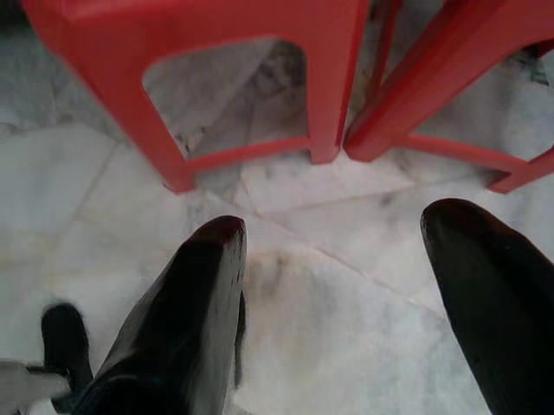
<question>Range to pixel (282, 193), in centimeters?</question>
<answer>68.1 cm</answer>
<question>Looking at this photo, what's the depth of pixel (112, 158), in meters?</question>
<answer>0.690 m</answer>
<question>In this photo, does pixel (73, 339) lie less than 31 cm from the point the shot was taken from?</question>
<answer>no</answer>
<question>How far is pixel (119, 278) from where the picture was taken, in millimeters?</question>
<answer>661 mm</answer>
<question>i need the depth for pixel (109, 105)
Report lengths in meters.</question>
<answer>0.362 m</answer>
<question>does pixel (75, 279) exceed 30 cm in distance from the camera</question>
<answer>yes</answer>
